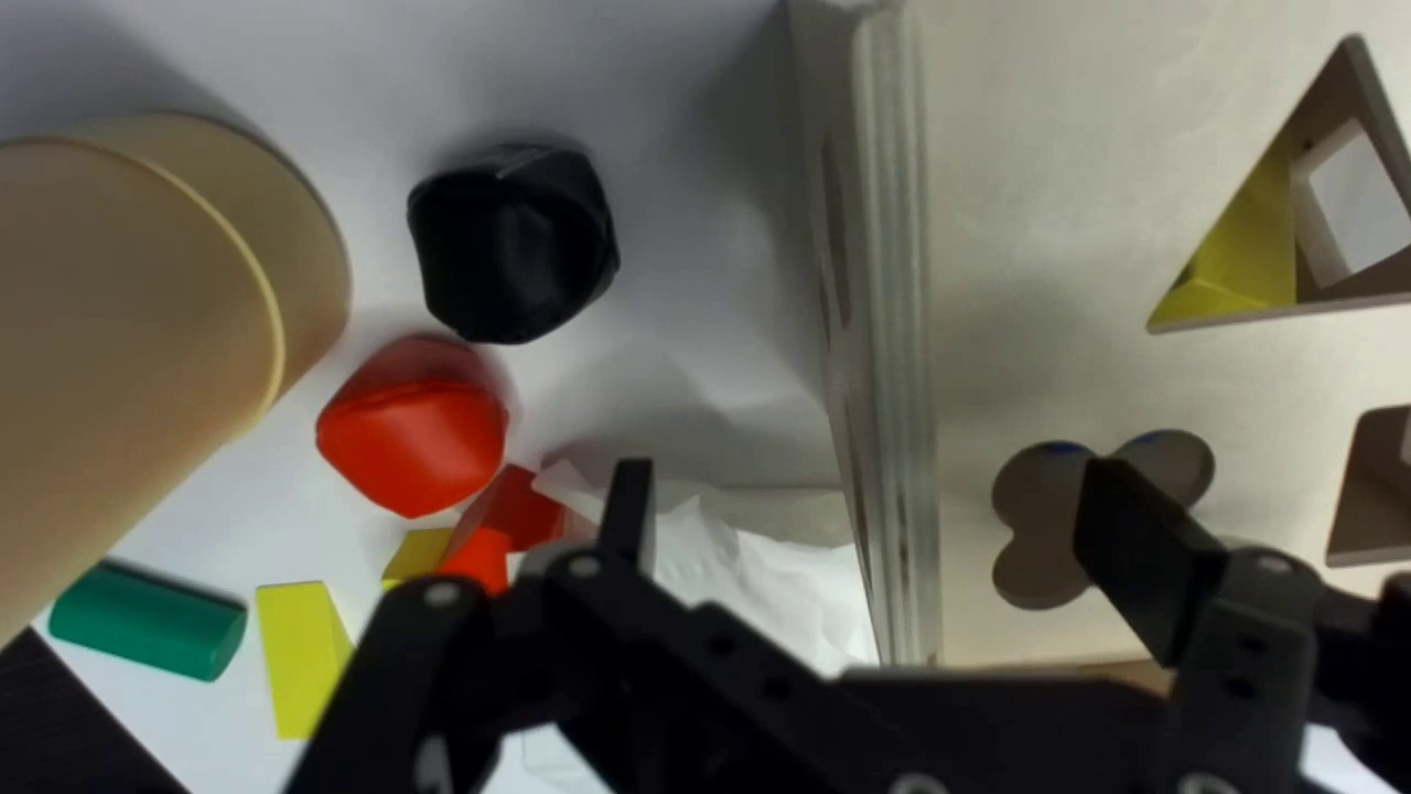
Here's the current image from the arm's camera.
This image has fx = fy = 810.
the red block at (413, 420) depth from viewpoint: 239 millimeters
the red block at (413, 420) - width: 54 millimeters
